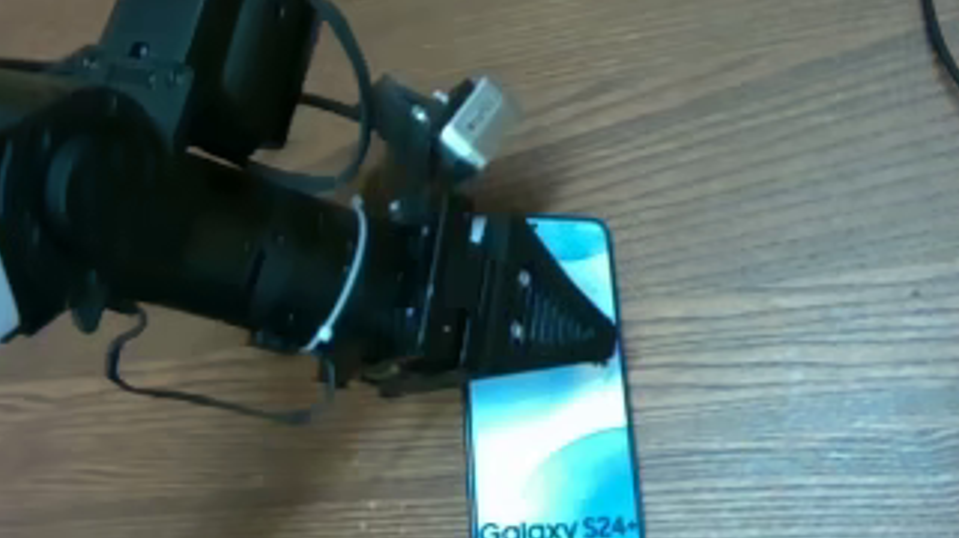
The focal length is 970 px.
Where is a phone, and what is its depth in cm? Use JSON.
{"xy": [545, 419], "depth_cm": 44.3}
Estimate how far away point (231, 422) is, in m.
0.501
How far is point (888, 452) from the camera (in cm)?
41.1
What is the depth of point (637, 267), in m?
0.467
